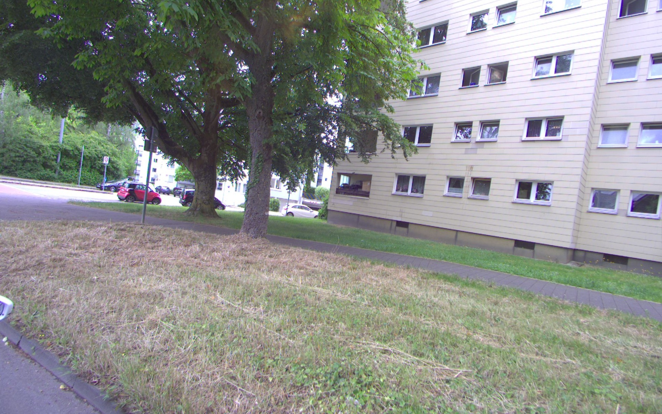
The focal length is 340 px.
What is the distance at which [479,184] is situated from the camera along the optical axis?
54.1 ft

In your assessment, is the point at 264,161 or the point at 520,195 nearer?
the point at 264,161

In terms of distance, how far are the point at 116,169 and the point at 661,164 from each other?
48686 mm

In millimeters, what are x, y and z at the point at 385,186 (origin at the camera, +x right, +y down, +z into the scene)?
(3103, -1641, 19690)

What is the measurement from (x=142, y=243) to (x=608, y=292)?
10618 millimetres

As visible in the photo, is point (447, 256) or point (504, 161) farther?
point (504, 161)

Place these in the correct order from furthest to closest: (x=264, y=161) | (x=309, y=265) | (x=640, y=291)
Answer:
(x=640, y=291) → (x=264, y=161) → (x=309, y=265)

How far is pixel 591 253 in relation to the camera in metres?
14.4

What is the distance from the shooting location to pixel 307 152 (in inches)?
740

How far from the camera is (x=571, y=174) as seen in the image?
13.7 m

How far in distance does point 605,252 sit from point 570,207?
248 cm

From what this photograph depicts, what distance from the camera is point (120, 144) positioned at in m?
46.4

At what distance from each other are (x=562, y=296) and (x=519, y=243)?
9.25 m

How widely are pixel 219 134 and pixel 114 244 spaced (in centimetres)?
1335

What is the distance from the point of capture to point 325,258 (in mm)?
7081

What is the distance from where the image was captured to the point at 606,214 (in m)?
14.1

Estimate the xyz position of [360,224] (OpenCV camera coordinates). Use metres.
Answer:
(1.71, 0.46, 20.78)

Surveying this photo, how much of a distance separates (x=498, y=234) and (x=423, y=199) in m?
4.09

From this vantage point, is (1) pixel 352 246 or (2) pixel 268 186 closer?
(2) pixel 268 186

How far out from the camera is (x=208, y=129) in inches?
614

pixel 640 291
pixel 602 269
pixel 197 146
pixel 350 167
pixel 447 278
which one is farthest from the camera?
pixel 350 167

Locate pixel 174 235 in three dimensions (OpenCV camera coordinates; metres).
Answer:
(-3.81, 0.45, 8.21)

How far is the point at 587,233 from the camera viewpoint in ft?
47.4
